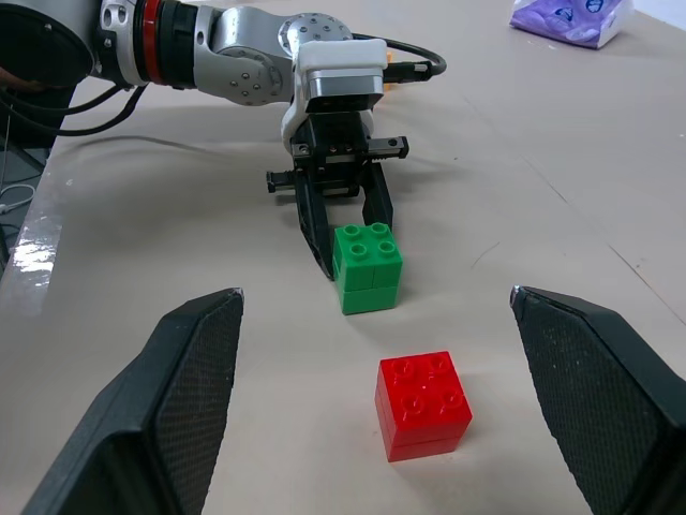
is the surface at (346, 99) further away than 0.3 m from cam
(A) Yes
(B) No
(B) No
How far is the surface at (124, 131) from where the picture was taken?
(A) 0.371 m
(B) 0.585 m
(A) 0.371 m
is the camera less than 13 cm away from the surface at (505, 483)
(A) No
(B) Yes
(A) No
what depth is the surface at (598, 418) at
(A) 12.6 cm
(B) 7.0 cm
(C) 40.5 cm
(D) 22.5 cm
(B) 7.0 cm
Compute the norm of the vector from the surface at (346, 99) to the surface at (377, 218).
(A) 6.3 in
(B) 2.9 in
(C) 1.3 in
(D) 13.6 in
(B) 2.9 in
